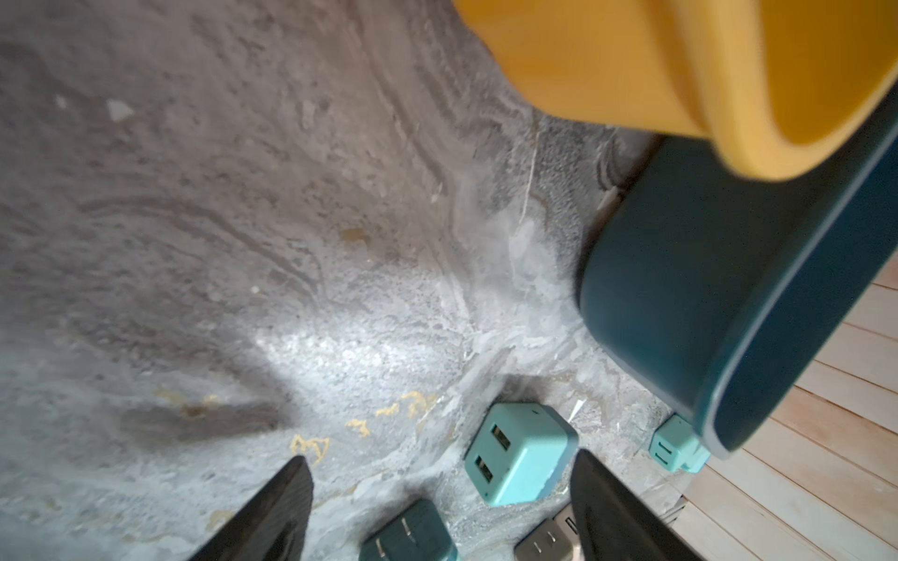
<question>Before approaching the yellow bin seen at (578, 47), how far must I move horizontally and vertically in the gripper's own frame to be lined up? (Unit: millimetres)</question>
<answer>right by 25 millimetres, up by 99 millimetres</answer>
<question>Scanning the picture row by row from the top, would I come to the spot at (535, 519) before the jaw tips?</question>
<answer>no</answer>
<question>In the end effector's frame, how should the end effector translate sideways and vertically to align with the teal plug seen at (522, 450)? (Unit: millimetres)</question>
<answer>right by 36 millimetres, down by 37 millimetres</answer>
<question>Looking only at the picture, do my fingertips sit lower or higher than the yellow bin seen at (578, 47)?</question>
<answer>lower</answer>
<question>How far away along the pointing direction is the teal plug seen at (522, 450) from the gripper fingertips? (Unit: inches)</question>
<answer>1.3 inches</answer>
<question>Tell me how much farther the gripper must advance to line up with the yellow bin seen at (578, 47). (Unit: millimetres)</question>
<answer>7 millimetres</answer>
